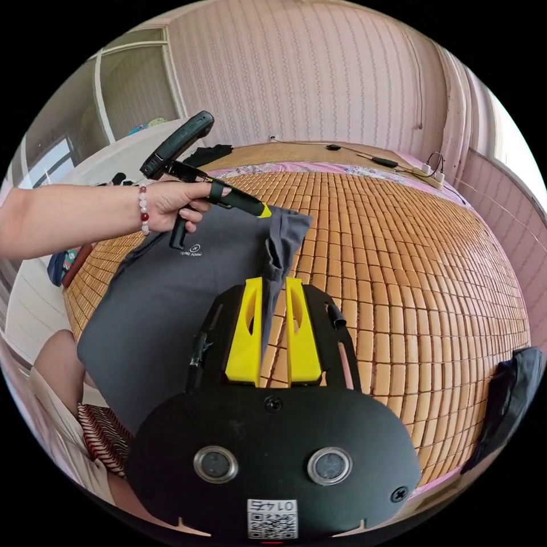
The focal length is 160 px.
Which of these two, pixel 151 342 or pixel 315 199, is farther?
pixel 315 199

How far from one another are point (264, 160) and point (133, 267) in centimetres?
88.0

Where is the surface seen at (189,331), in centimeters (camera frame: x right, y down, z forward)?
(-12.7, 8.0, 21.3)

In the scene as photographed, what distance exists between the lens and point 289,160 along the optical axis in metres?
0.74

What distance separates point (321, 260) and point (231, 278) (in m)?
0.16

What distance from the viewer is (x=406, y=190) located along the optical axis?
441 mm

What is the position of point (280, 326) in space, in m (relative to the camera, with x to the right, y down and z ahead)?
(0.008, 0.065, 0.210)

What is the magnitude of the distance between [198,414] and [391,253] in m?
0.36

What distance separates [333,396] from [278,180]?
63.9 centimetres

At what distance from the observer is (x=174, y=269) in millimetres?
307

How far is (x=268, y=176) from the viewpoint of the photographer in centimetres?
57.2

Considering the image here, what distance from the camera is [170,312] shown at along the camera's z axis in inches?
9.43

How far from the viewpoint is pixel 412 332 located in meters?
0.17

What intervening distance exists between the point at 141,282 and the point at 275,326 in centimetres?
32.9

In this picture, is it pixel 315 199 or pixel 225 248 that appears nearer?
pixel 225 248

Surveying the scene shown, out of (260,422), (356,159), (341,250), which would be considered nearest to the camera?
(260,422)

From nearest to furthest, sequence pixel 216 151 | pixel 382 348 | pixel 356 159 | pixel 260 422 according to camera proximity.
pixel 260 422 → pixel 382 348 → pixel 356 159 → pixel 216 151

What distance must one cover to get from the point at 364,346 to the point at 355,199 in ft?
1.35

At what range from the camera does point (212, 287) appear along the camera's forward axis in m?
0.26

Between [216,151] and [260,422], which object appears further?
[216,151]

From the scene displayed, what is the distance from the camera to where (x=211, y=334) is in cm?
7.4

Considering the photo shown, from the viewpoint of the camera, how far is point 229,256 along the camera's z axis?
30.4cm

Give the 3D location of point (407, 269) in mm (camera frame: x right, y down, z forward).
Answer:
(250, -17, 238)
